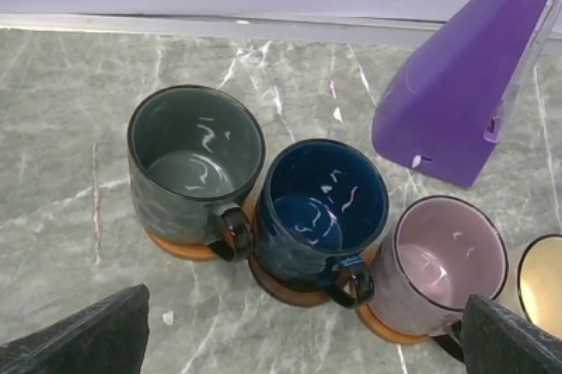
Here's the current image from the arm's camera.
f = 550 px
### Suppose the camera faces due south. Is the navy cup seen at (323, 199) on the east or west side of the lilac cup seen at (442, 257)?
east

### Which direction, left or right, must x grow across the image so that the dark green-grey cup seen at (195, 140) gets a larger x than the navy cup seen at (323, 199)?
left

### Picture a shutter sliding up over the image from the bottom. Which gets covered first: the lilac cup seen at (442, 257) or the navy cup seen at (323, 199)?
the lilac cup

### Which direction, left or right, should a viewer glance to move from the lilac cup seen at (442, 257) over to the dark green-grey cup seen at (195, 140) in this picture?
left

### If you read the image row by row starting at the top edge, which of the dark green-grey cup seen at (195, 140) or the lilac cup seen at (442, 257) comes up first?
the dark green-grey cup

